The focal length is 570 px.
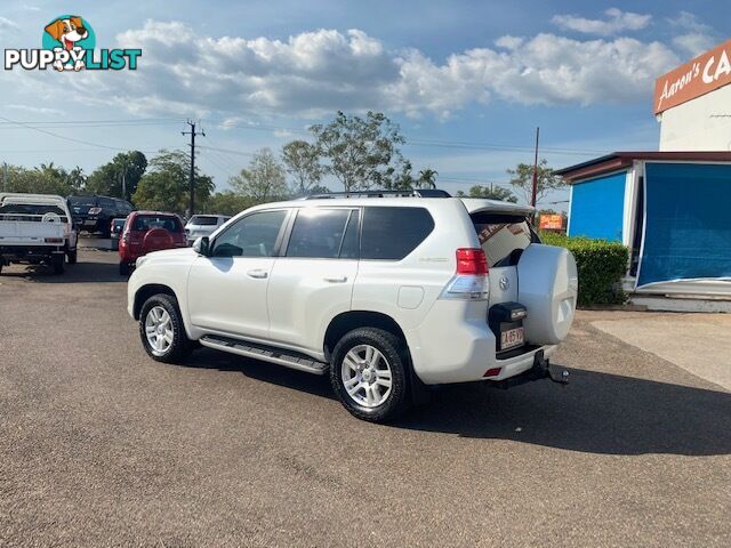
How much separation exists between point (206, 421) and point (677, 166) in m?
10.6

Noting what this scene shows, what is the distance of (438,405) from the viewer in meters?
5.15

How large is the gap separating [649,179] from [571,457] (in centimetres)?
904

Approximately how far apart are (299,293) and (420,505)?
2220 millimetres

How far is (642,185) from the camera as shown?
11.6 meters

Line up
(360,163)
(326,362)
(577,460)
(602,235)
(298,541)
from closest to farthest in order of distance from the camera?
(298,541), (577,460), (326,362), (602,235), (360,163)

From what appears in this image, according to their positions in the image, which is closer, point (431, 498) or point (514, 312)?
point (431, 498)

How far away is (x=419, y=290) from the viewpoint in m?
4.30

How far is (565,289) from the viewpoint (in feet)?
15.7

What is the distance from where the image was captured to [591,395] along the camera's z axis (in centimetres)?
564

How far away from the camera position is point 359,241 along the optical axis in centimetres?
483

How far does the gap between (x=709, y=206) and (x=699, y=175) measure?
0.63 m

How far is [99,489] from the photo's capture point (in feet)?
11.2

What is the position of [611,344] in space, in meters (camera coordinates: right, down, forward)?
(3.48, 0.99, 8.13)

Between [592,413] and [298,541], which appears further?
[592,413]

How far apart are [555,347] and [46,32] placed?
21.4 meters

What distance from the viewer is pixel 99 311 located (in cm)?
966

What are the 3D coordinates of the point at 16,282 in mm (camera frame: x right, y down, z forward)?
(-7991, 196, 13164)

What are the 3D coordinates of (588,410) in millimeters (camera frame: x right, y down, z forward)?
(2008, 1227, 5168)

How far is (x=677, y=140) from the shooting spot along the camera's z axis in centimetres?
1917

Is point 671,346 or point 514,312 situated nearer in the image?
point 514,312

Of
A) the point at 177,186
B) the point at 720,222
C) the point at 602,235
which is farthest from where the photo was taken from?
the point at 177,186

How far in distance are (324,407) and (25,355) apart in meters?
3.77
